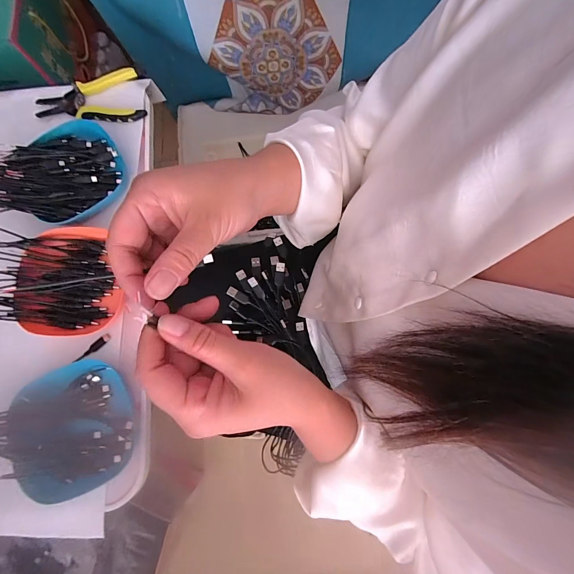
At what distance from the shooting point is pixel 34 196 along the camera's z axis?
0.415 m

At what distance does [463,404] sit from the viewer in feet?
0.594

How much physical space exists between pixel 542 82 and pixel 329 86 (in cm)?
74.5

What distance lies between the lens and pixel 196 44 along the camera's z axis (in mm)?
682

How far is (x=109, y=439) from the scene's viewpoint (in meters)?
0.375

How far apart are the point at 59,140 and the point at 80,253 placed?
0.544 ft

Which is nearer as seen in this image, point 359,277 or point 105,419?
point 359,277

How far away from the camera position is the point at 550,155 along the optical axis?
6.16 inches

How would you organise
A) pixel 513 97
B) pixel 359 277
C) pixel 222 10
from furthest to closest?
1. pixel 222 10
2. pixel 359 277
3. pixel 513 97

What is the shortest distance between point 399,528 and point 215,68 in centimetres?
90.1

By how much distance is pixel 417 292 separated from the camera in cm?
22.8

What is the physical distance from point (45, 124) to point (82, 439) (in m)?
0.448

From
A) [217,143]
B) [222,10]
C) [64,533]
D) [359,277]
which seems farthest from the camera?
[217,143]

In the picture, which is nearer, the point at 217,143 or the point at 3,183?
the point at 3,183

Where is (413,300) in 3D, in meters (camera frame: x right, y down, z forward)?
(0.092, 0.010, 0.230)

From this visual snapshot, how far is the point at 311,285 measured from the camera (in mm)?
375

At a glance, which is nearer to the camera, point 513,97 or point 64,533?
point 513,97

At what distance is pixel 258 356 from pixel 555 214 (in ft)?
0.593

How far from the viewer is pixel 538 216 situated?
16.4 cm

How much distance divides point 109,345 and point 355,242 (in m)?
0.331

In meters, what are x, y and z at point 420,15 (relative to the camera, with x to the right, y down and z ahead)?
(0.279, -0.565, 0.659)

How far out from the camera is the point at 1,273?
0.389 meters

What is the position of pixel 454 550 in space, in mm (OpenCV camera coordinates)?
(117, 184, 220)
